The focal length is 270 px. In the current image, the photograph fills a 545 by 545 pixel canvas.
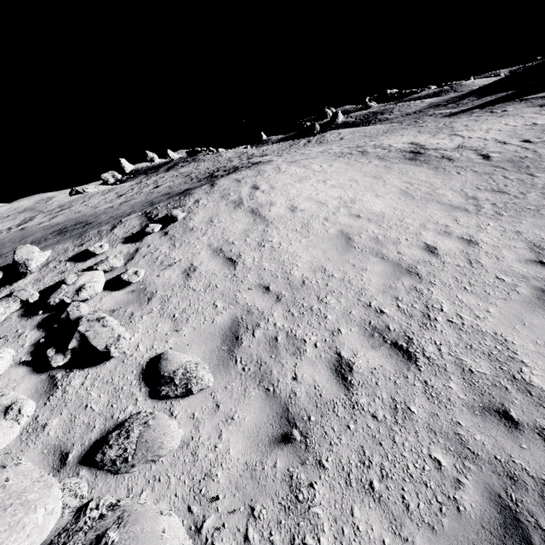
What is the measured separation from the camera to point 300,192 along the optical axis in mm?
10172

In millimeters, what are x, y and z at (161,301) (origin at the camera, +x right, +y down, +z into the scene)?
(-2421, 640, 5938)

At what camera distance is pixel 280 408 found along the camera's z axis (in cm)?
395

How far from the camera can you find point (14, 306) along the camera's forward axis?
5875 mm

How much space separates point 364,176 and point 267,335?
9.69 metres

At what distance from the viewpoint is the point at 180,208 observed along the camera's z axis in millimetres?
9750

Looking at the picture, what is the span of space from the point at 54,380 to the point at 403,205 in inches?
384

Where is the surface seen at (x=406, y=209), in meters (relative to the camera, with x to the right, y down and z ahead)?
(4.19, -1.98, 8.52)

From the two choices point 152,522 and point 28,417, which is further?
point 28,417

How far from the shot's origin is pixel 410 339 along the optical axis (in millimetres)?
4594

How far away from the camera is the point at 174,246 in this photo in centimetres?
770

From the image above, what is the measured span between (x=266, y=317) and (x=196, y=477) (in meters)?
2.69

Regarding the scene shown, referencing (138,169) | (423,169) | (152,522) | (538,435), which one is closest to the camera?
(152,522)

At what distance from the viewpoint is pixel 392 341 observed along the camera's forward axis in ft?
15.1

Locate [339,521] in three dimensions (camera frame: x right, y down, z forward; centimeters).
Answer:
(72, 270, 296)

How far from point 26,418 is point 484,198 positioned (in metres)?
12.4

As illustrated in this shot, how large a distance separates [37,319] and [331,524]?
658cm

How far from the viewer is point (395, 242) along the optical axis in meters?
6.97

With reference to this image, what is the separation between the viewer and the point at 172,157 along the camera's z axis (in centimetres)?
7569

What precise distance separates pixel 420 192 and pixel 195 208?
8.04 metres

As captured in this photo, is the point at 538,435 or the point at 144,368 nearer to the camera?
the point at 538,435

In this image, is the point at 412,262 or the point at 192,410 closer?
the point at 192,410

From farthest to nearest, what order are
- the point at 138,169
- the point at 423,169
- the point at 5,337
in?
the point at 138,169, the point at 423,169, the point at 5,337
